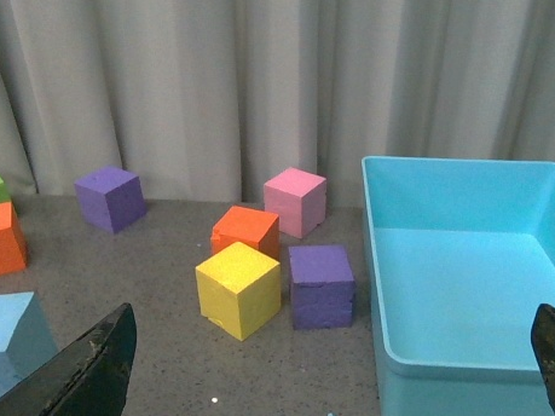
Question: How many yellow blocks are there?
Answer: There is one yellow block.

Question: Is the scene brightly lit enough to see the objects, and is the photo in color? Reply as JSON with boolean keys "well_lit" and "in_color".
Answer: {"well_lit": true, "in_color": true}

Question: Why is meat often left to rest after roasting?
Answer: Resting lets the juices settle back through the meat, so fewer run out when it is cut.

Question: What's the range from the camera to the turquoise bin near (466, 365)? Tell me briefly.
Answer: The turquoise bin near (466, 365) sits about 30.8 cm away.

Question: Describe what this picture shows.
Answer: Several colored blocks sit on a speckled gray surface beside a blue bin, with a gray curtain behind them and dark gripper fingers at the lower edges.

